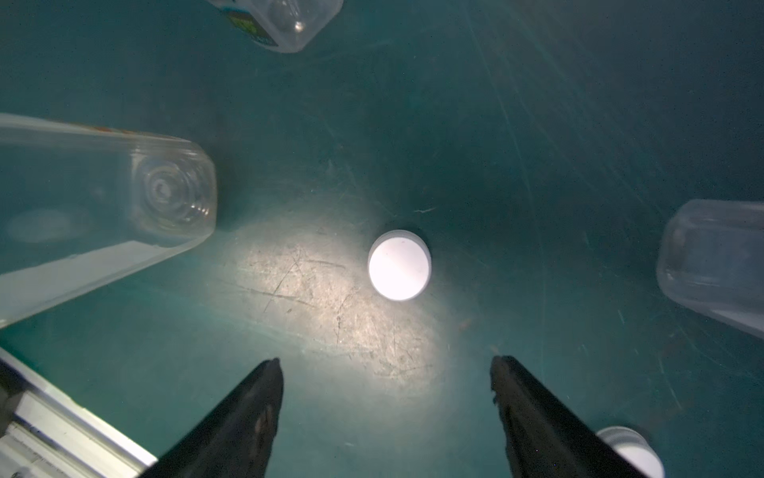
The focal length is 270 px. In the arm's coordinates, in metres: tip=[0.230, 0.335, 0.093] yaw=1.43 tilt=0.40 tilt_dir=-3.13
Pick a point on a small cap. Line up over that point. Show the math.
Small cap: pixel (399, 256)
Going straight down, the gripper lands at: (391, 298)
Error right in the picture ≈ 0.005 m
Error up in the picture ≈ 0.027 m
Picture right, in the arm's axes = (cos(yaw), sin(yaw)) = (cos(1.43), sin(1.43)) = (0.140, 0.990)
Picture up, in the arm's axes = (-sin(yaw), cos(yaw)) = (-0.990, 0.140)
Move = error right × picture right + error up × picture up = 0.005 × (0.140, 0.990) + 0.027 × (-0.990, 0.140) = (-0.026, 0.009) m
New position = tip + move = (0.230, 0.335) + (-0.026, 0.009) = (0.204, 0.344) m
Distance to move = √((-0.026)² + 0.009²) = 0.028 m
Lined up before the move (within 0.02 m)? 0.028 ≥ 0.02, so no
